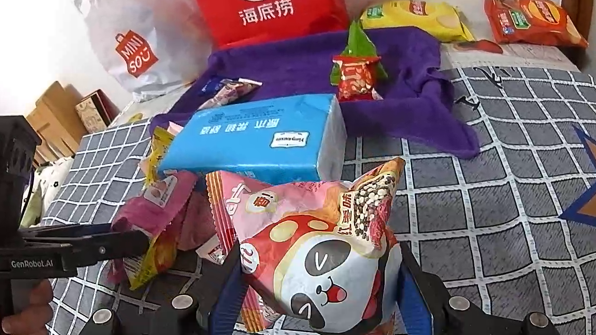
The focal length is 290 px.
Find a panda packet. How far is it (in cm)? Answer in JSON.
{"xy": [319, 248], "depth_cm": 8.9}
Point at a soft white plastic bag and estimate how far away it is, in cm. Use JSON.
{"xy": [146, 35], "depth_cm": 39.7}
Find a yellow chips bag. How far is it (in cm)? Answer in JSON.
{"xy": [440, 20], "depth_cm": 37.3}
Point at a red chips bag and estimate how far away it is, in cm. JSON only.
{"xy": [518, 20], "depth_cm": 33.7}
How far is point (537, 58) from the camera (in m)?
0.317
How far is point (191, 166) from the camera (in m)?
0.215
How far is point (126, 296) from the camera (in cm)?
19.6
